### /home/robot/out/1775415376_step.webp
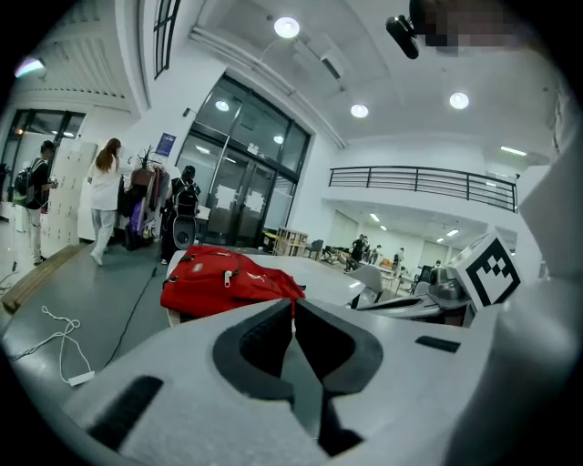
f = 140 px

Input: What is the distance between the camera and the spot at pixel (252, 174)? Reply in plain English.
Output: It's roughly 3.55 meters from the lens.
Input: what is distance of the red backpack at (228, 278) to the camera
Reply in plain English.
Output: Around 0.32 meters.
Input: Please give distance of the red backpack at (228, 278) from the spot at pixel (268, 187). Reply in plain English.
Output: I get 3.97 meters.
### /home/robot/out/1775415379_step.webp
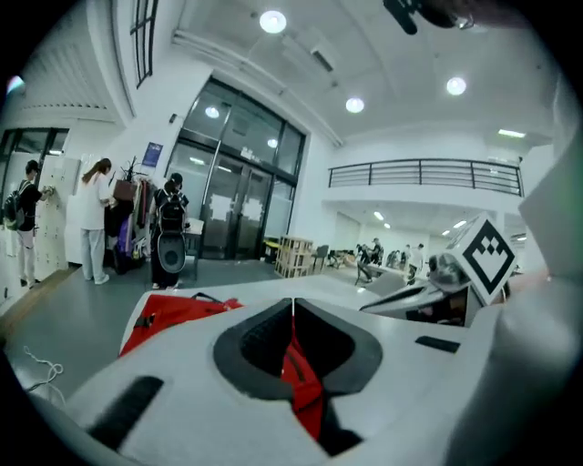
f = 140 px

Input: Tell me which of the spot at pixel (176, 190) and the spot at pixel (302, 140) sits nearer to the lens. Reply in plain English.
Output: The spot at pixel (176, 190) is closer to the camera.
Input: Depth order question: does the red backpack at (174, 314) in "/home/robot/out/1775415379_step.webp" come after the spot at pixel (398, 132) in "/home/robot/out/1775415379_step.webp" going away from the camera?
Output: no
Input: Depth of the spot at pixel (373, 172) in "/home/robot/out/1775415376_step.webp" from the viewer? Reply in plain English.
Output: 3.94 meters, roughly.
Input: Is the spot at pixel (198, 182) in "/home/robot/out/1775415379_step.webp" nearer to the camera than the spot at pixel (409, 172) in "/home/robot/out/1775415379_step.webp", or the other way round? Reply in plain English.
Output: the spot at pixel (198, 182) in "/home/robot/out/1775415379_step.webp"
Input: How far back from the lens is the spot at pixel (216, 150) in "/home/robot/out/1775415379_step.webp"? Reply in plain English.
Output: 2.62 meters from the camera.
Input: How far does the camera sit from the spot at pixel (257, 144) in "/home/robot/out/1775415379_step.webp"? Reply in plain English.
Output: The depth is 3.34 meters.
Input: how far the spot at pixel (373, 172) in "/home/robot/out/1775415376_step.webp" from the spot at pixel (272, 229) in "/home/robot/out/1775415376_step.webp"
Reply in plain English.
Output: Approximately 3.84 meters.
